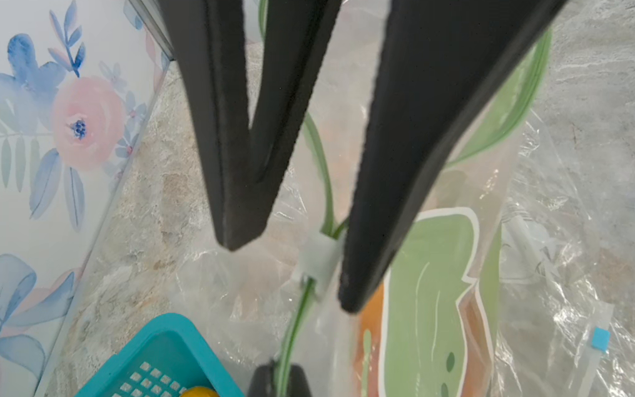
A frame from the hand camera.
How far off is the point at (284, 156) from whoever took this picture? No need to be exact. about 4 inches
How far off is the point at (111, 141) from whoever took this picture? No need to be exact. about 24 inches
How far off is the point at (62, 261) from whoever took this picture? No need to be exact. about 21 inches
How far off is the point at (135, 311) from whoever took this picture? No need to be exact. about 20 inches
